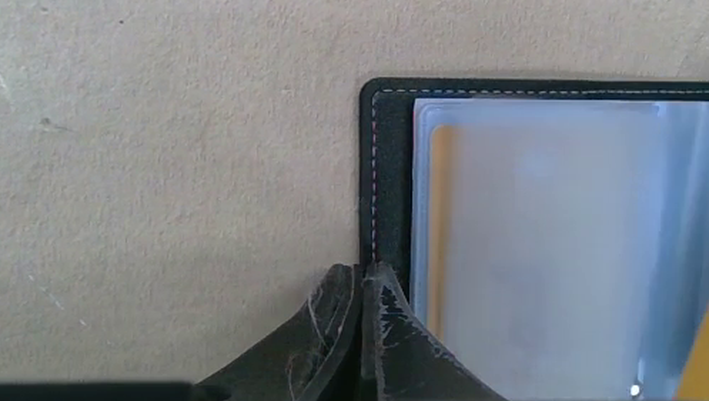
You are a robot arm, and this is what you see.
Input: What distance is there between the spot at (524, 333) and the spot at (422, 346) (cm)?
Output: 7.9 cm
Input: How far from the camera would you say the spot at (524, 333) is (cm)?
Output: 16.1 cm
Input: Identify whichever of the spot at (59, 367) and the spot at (354, 331) lies farther from the camera.
Output: The spot at (59, 367)
Input: Need depth of the spot at (515, 328) from the camera. Measure in cm.
Output: 16.1 cm
Input: Is the spot at (422, 141) farther from the camera than the spot at (422, 346)? True or false?
Output: True
